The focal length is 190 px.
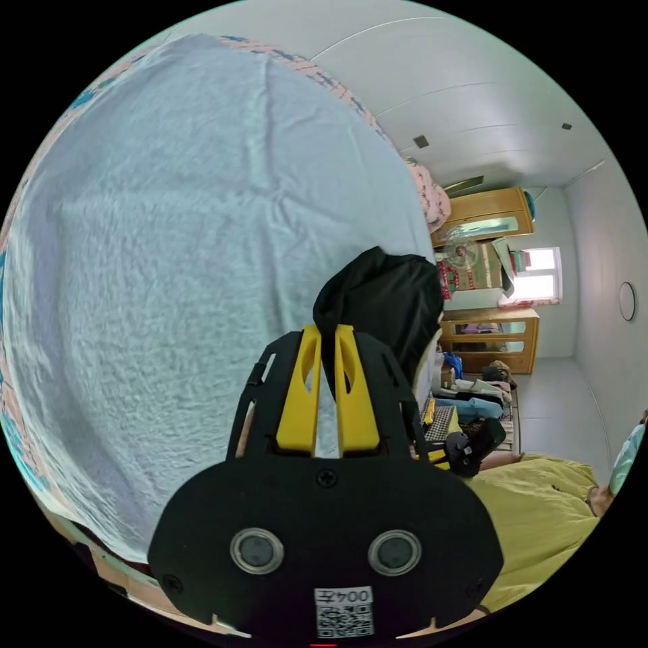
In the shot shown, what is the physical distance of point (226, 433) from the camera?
0.160 meters

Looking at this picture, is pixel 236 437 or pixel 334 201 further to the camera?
pixel 334 201

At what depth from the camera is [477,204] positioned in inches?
72.52

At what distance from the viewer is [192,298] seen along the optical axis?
14.5 centimetres

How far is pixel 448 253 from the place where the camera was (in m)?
2.074

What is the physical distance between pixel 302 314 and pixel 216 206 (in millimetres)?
162

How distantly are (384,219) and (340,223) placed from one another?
212mm

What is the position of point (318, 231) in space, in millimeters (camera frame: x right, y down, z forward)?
(-14, -149, 264)

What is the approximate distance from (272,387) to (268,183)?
252 millimetres

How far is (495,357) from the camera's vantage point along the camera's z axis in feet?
8.020

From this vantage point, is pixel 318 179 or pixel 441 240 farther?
pixel 441 240

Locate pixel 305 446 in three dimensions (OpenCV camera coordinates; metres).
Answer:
(-0.008, 0.041, 0.061)

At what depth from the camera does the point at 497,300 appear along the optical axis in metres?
2.473

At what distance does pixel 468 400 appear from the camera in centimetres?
164.3

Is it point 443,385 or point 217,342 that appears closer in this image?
point 217,342

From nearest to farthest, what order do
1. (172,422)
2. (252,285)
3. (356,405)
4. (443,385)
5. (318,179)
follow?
(356,405) < (172,422) < (252,285) < (318,179) < (443,385)

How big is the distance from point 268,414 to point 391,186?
0.722 m

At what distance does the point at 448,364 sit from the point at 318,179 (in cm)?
244.0

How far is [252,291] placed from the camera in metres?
0.191

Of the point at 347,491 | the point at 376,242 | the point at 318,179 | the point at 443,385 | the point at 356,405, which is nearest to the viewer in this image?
the point at 347,491

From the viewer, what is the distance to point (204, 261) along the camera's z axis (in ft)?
0.498

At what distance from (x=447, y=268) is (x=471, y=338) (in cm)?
127.8

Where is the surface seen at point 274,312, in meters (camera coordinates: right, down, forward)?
(-0.060, -0.021, 0.210)
